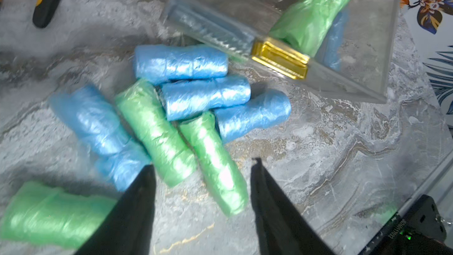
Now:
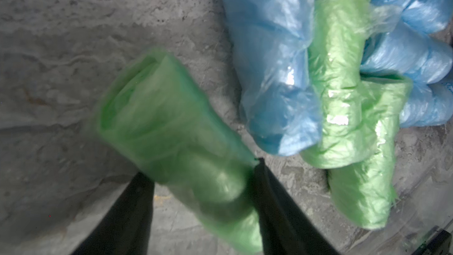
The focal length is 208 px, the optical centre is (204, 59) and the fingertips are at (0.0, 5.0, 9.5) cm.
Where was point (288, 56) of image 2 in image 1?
[99, 142]
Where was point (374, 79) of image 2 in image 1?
[185, 121]
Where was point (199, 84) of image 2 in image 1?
[69, 172]
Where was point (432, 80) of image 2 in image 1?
[244, 100]
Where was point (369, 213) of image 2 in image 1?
[229, 205]
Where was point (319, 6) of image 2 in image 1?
[122, 106]
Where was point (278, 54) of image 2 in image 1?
[94, 143]
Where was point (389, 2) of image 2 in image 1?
[175, 77]
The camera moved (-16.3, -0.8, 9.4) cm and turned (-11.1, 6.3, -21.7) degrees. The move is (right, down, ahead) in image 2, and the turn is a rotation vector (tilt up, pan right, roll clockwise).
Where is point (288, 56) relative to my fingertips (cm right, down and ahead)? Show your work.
Same point in image 1: (99, 142)
Lens distortion: small
Without the rotation = (99, 142) rotated by (11.1, -6.3, 21.7) degrees = (57, 54)
Shift in x = 57 - 288 = -231 px
Pixels from centre = 57 - 204 = -147 px
Depth = (focal length * move right - pixels from centre * move ahead) / shift = (208 * (-16.3) - (-147) * 9.4) / (-231) = (-3390.4 - (-1381.8)) / (-231) = -2008.6 / (-231) = 8.7 cm
Right of the camera = (x - centre x) * depth / focal length = (288 - 204) * 8.7 / 208 = 3.5 cm
Down from the camera = (y - centre y) * depth / focal length = (56 - 59) * 8.7 / 208 = -0.1 cm
Offset = (right, down, depth) - fingertips = (3.5, -0.1, 8.7) - (0.0, 5.0, 9.5) = (3.5, -5.1, -0.8) cm
Would closing now pinch that exact spot? no
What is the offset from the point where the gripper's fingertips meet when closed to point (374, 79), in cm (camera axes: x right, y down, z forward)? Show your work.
Same point in image 1: (185, 121)
Lens distortion: small
Without the rotation = (185, 121) rotated by (11.1, -6.3, 21.7) degrees = (149, 65)
Shift in x = 149 - 374 = -225 px
Pixels from centre = 149 - 204 = -55 px
Depth = (focal length * move right - pixels from centre * move ahead) / shift = (208 * (-16.3) - (-55) * 9.4) / (-225) = (-3390.4 - (-517)) / (-225) = -2873.4 / (-225) = 12.8 cm
Right of the camera = (x - centre x) * depth / focal length = (374 - 204) * 12.8 / 208 = 10.5 cm
Down from the camera = (y - centre y) * depth / focal length = (79 - 59) * 12.8 / 208 = 1.2 cm
Offset = (right, down, depth) - fingertips = (10.5, 1.2, 12.8) - (0.0, 5.0, 9.5) = (10.5, -3.8, 3.3) cm
Would closing now pinch that exact spot? no
